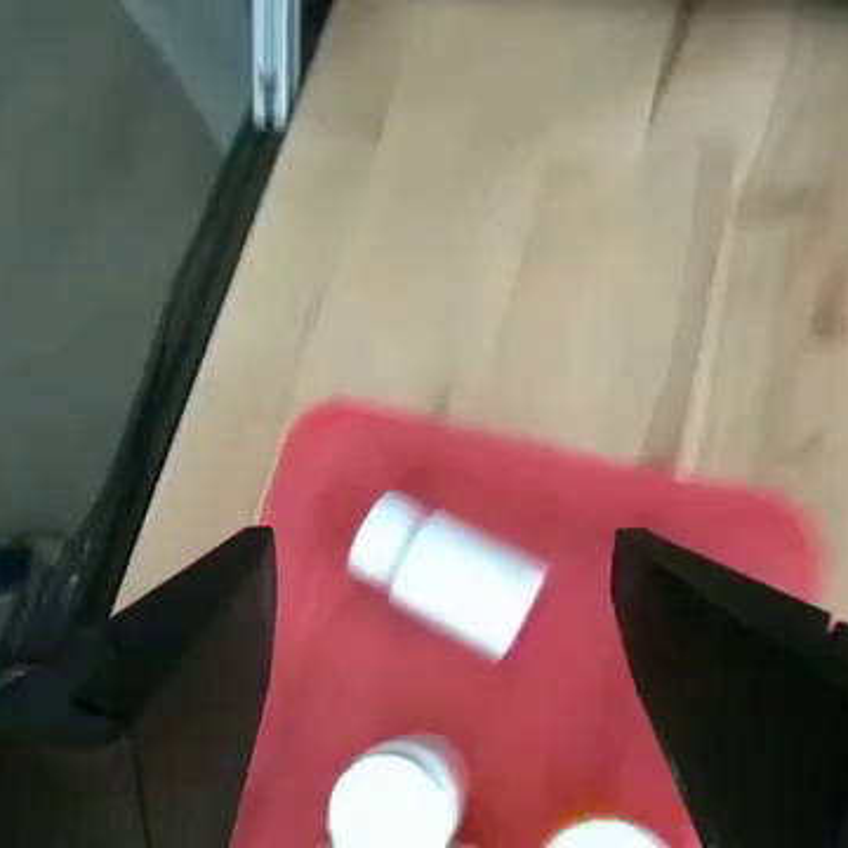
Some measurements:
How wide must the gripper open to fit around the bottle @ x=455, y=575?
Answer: 1.5 inches
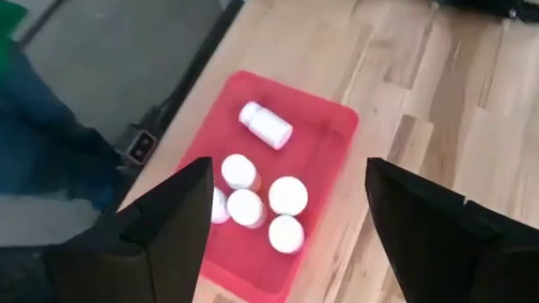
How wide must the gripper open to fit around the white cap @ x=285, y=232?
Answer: 1.5 inches
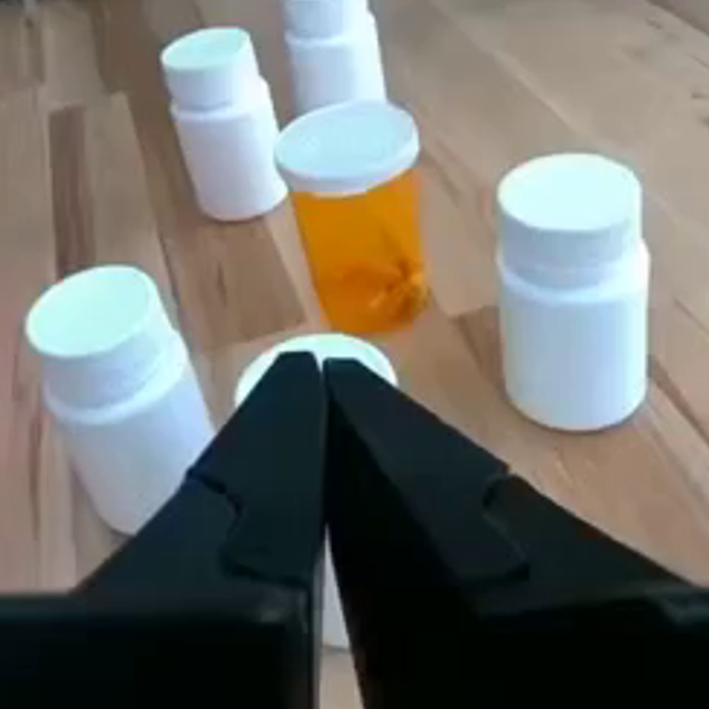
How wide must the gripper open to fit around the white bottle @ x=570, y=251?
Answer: 1.4 inches
